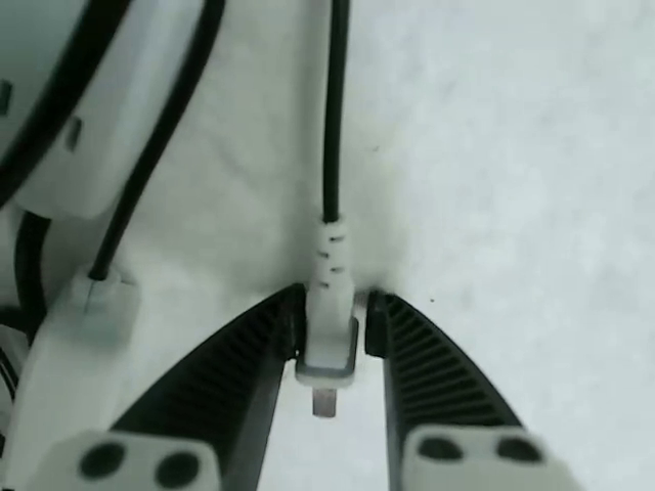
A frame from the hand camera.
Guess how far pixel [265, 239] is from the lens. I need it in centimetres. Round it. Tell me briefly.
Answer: Depth: 12 cm.
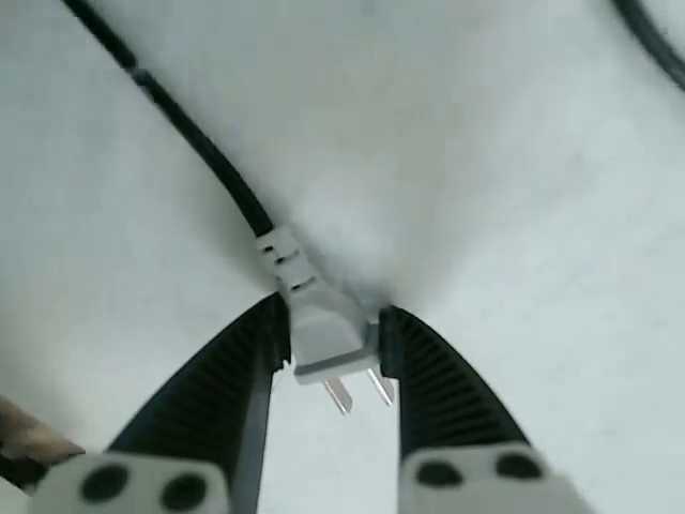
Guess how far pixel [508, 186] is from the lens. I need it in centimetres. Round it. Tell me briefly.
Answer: Depth: 11 cm.
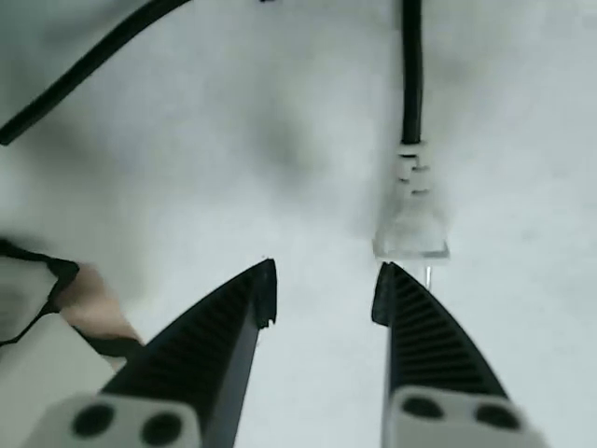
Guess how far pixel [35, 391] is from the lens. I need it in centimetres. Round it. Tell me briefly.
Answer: Depth: 15 cm.
